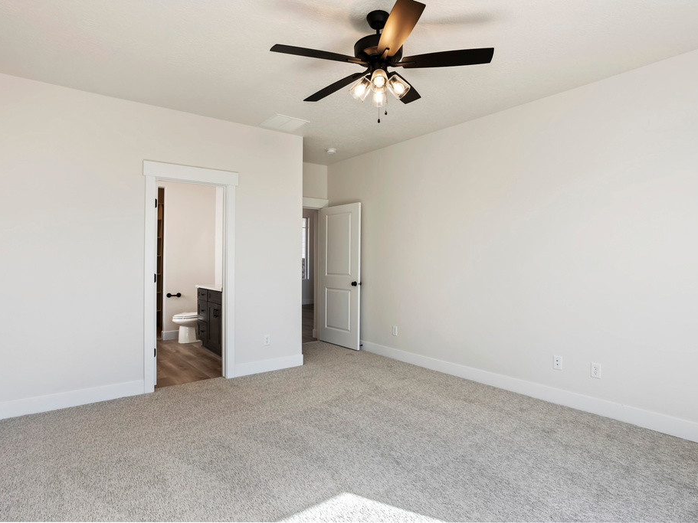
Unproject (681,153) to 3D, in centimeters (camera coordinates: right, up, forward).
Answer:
(232, 75, 287)

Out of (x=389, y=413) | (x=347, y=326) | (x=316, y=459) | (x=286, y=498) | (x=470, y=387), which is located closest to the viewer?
(x=286, y=498)

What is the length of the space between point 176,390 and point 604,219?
3955 millimetres

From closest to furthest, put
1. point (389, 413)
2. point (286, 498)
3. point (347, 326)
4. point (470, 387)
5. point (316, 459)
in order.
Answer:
point (286, 498)
point (316, 459)
point (389, 413)
point (470, 387)
point (347, 326)

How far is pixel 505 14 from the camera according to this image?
237cm

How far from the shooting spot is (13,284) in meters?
3.21

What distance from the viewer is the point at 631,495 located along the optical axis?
2144mm

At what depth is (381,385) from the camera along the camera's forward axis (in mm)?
4005

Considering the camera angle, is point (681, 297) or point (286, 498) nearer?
point (286, 498)

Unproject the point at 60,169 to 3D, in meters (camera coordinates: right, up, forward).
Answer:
(-2.35, 0.75, 3.40)

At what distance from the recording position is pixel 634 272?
3.08 metres

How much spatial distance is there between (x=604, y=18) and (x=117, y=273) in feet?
13.3

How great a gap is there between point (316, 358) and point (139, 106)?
327 cm

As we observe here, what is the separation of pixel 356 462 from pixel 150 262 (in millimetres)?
2579

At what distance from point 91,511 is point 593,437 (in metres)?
3.04

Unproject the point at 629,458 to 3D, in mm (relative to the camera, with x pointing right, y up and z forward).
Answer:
(1732, -1217, 2546)

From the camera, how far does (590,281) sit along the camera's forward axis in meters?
3.33

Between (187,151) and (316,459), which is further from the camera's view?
(187,151)

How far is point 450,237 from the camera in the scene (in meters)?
4.42

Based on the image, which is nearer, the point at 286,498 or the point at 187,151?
the point at 286,498

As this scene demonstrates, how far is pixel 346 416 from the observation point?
3.21m

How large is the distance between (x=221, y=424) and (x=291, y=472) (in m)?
0.92

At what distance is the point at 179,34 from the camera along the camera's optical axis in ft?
8.57
